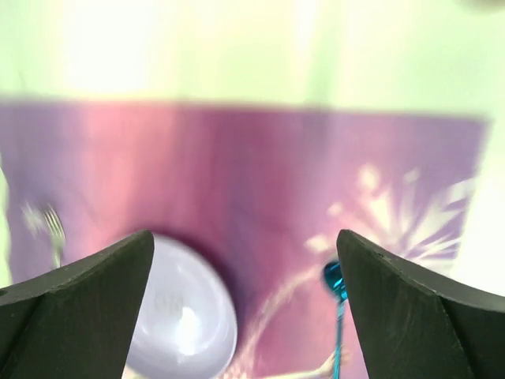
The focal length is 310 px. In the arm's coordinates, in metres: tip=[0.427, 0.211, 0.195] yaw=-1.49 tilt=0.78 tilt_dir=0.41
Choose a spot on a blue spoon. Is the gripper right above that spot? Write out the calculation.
Blue spoon: pixel (332, 272)
Where the gripper would land: (298, 188)
Offset right in the image ~ 0.039 m
Offset up in the image ~ -0.085 m
Image right, in the arm's axes = (cos(yaw), sin(yaw)) = (cos(-1.49), sin(-1.49)) = (0.081, -0.997)
Image up, in the arm's axes = (-sin(yaw), cos(yaw)) = (0.997, 0.081)
Move = offset right * image right + offset up * image up = 0.039 * (0.081, -0.997) + (-0.085) * (0.997, 0.081) = (-0.082, -0.046) m
Goal = tip + move = (0.427, 0.211) + (-0.082, -0.046) = (0.345, 0.165) m
Distance to move = sqrt((-0.082)**2 + (-0.046)**2) = 0.094 m
Lined up (within 0.02 m)? 0.094 >= 0.02, so no
